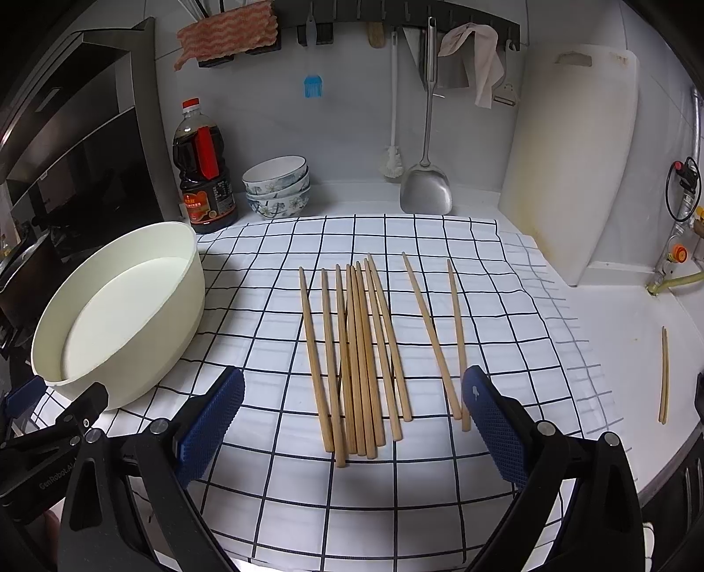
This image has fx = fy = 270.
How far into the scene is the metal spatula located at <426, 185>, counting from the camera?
~41.8 cm
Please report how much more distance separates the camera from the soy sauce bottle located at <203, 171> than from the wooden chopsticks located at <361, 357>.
~13.1 cm
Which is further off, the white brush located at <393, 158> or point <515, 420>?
the white brush located at <393, 158>
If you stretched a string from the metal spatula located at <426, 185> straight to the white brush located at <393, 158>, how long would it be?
~9.4 cm
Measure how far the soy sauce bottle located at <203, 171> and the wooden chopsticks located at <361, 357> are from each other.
~40.6 cm
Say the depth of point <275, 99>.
~38.4 cm
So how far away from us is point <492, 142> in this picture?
~42.9 cm
